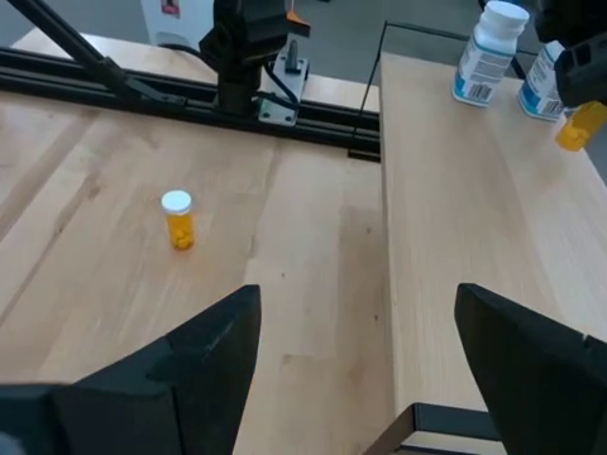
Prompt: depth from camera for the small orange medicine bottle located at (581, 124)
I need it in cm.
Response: I'd estimate 33.7 centimetres.

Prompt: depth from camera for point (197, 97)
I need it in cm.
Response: I'd estimate 58.2 centimetres.

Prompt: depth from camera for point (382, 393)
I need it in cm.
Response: I'd estimate 34.4 centimetres.

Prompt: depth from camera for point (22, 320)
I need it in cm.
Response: I'd estimate 34.9 centimetres.

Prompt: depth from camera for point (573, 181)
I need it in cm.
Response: I'd estimate 33.5 centimetres.

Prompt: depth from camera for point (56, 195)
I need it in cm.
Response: I'd estimate 44.4 centimetres.

